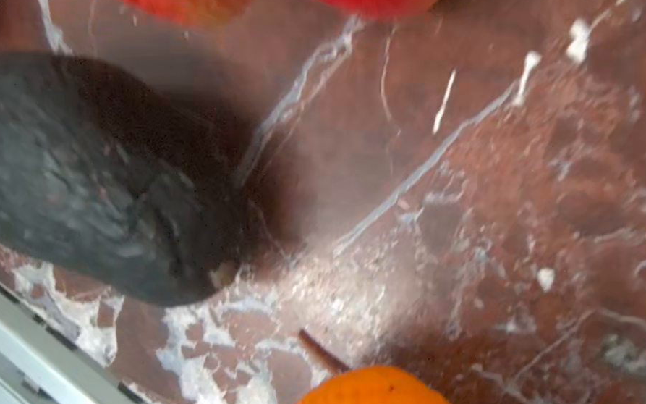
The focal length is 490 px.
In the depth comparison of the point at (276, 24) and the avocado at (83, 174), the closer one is the avocado at (83, 174).
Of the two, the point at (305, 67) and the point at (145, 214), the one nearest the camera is the point at (145, 214).
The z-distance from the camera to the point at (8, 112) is 0.123m.
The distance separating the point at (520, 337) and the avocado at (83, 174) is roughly 0.110m.
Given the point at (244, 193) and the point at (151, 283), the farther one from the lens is the point at (244, 193).
